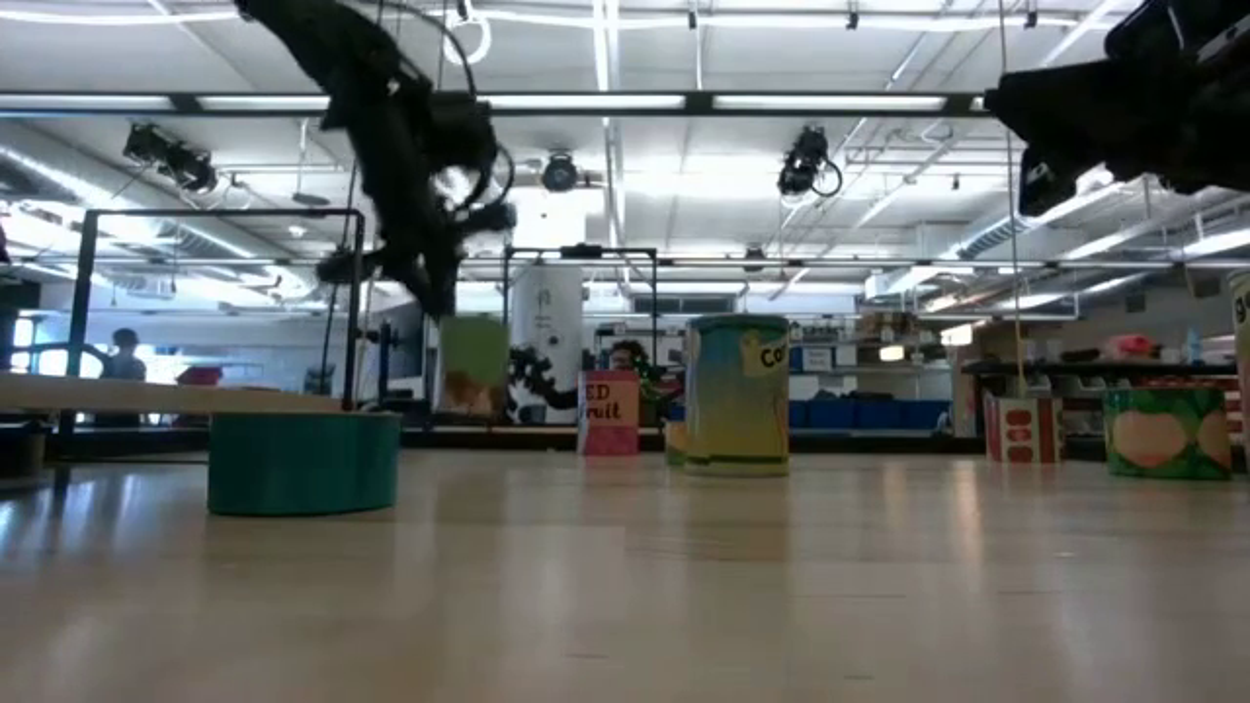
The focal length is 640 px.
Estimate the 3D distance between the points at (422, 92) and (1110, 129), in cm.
51.6
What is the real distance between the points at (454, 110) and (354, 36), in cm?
10.1
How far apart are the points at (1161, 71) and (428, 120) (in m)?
0.537
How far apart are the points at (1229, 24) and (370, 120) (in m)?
0.580
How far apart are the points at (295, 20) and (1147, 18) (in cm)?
60.6
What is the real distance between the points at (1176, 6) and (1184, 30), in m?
0.016
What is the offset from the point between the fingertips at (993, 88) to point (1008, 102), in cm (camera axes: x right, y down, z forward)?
1.3, 0.6, 0.6
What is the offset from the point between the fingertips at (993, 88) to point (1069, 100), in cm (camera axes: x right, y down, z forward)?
3.1, 1.6, -2.3
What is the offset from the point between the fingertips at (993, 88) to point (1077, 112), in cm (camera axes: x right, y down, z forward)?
3.4, 2.3, -2.4
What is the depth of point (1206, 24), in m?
0.366
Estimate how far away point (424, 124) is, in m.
0.588
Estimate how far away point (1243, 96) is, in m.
0.313
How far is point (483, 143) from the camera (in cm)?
62.0
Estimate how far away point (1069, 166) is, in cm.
40.1
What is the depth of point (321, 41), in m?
0.522
